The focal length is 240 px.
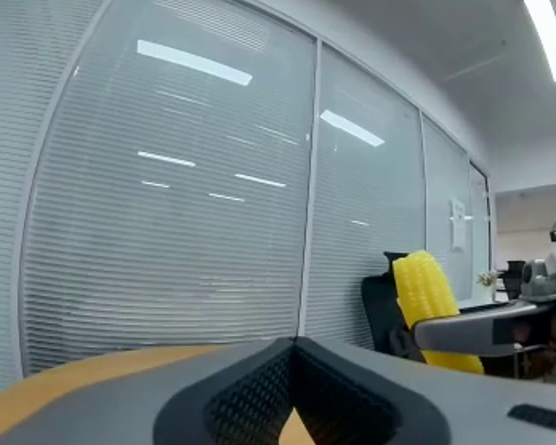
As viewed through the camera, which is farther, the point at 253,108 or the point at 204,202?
the point at 253,108

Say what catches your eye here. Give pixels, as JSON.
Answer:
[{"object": "corn cob", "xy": [436, 298]}]

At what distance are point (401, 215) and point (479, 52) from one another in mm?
2459

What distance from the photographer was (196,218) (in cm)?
85.7

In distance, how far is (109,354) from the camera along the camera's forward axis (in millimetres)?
608

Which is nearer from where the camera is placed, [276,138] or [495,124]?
[276,138]

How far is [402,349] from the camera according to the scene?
94.0 cm

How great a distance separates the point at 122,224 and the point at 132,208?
0.204 feet

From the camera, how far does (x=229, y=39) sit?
971 mm

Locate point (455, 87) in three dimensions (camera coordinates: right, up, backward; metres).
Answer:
(2.117, 1.647, -2.260)

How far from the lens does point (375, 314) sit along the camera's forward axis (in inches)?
42.71

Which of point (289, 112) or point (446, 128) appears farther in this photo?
point (446, 128)

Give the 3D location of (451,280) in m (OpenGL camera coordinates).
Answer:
(1.477, -0.507, -1.760)

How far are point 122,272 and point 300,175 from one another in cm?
81.1

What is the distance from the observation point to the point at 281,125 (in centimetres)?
106.0

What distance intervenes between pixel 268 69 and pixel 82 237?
1.05 metres

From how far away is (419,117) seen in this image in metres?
1.71

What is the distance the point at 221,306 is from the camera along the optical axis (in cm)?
87.3
